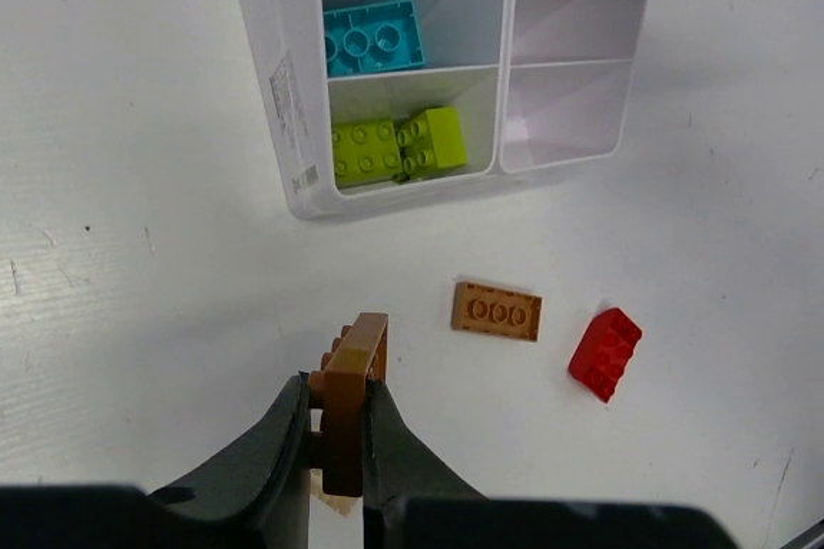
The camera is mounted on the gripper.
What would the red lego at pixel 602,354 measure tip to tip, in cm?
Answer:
6 centimetres
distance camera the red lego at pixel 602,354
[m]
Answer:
0.40 metres
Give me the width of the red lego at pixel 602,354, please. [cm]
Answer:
4 centimetres
